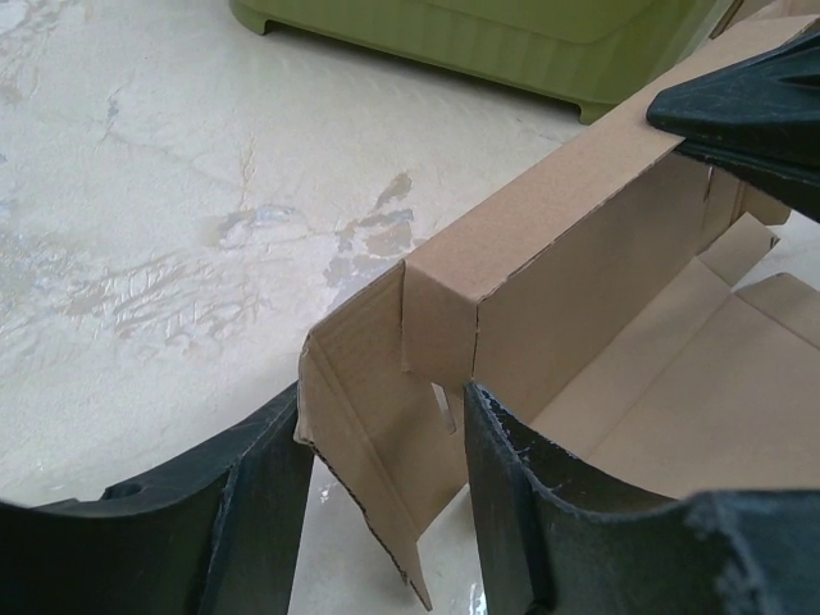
fingertips to the cardboard seen at (624,374) along approach axis: 6.7 cm
the cardboard seen at (624,374) sideways distance from gripper: Right by 11.7 cm
